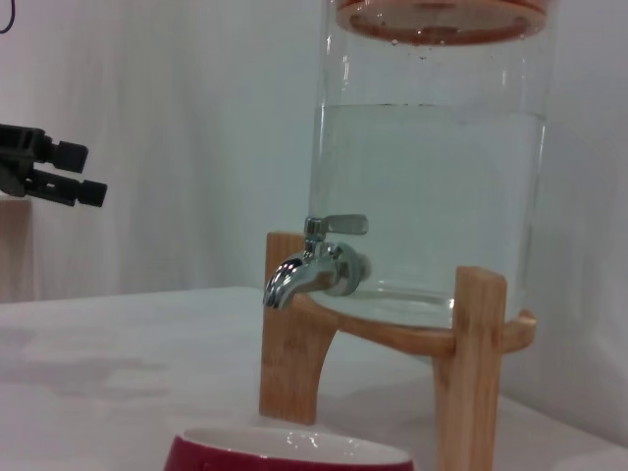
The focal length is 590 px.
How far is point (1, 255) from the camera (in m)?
2.341
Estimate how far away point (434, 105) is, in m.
0.339
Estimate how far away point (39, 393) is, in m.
0.474
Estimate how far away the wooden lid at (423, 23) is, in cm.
34.9
